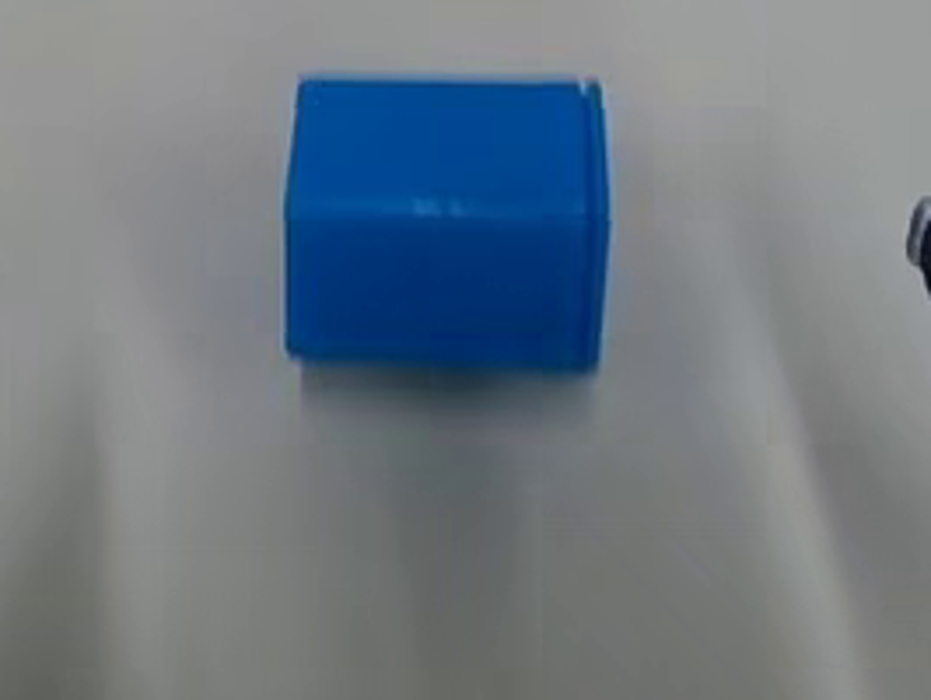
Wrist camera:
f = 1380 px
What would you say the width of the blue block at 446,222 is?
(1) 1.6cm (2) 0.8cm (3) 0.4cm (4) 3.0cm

(4) 3.0cm

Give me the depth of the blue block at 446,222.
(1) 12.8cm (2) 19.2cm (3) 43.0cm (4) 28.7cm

(1) 12.8cm

